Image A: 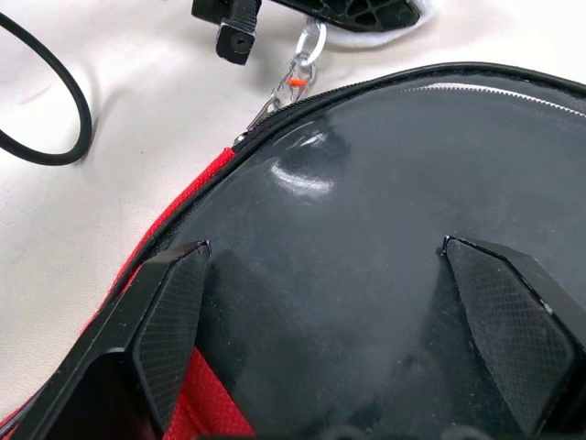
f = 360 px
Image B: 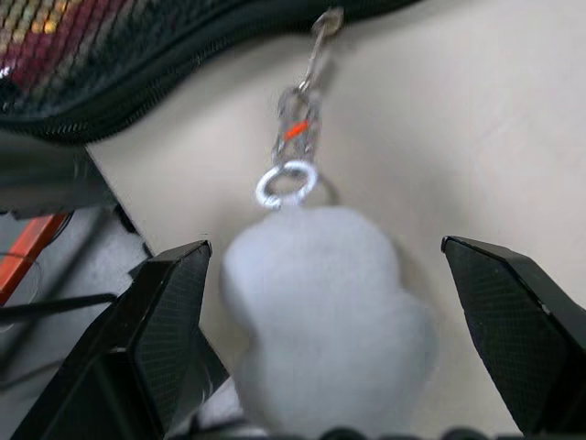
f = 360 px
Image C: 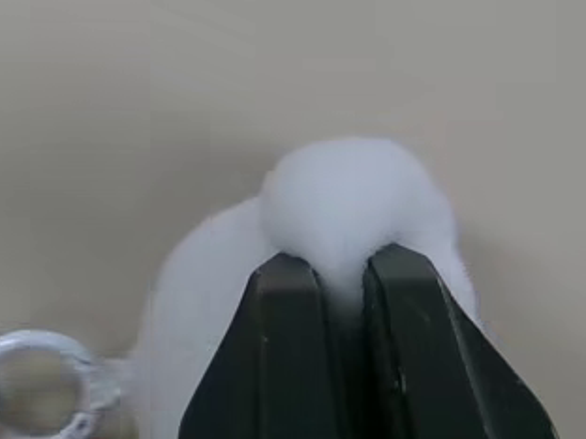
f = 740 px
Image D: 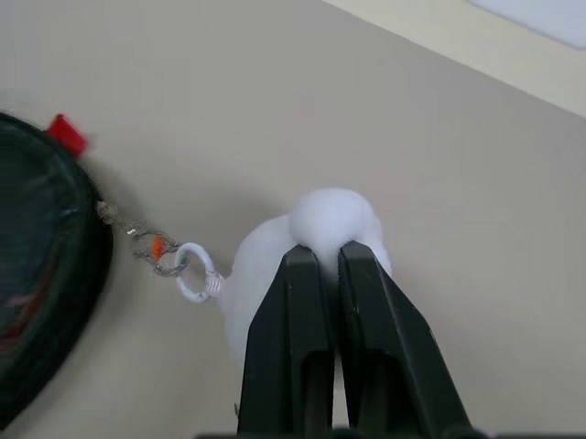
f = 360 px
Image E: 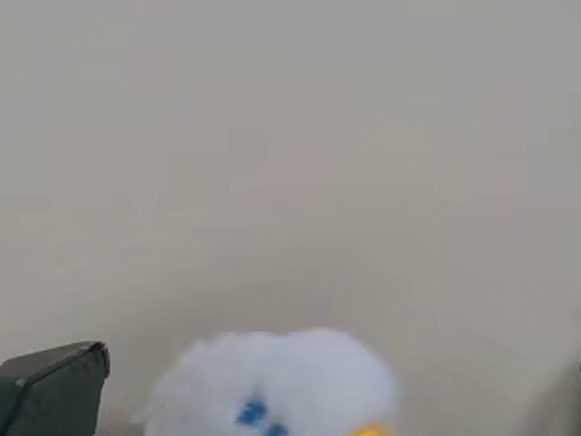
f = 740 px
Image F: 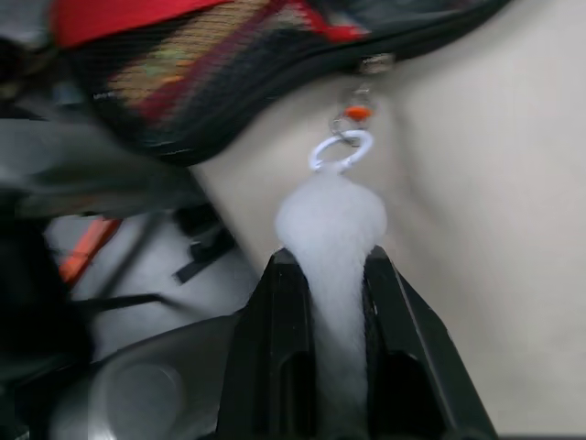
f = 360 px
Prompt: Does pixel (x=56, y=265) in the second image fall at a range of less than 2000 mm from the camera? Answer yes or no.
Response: Yes

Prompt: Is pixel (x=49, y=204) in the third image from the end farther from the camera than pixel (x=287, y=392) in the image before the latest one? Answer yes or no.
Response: Yes

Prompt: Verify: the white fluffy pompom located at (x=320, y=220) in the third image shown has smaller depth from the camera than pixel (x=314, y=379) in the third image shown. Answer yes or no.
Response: No

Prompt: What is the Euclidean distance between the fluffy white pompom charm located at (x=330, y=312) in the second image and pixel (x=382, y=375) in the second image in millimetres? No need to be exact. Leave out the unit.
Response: 20

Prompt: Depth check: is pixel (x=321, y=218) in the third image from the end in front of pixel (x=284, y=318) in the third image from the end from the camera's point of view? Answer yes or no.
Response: No

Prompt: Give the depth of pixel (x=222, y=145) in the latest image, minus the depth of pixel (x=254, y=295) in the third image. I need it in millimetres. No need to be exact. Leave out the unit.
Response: 97

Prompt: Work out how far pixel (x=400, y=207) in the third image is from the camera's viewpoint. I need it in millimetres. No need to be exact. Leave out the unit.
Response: 94

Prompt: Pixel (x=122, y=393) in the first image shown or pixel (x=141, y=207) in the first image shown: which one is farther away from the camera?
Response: pixel (x=141, y=207) in the first image shown

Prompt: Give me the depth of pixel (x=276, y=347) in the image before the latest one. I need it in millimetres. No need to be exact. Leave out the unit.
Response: 131

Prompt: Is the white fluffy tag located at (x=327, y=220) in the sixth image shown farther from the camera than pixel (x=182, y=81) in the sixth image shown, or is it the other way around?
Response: pixel (x=182, y=81) in the sixth image shown

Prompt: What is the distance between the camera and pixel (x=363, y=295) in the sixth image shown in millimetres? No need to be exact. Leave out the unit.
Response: 71

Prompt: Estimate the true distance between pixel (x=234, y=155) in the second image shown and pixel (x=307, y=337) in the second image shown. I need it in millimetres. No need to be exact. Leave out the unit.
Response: 77

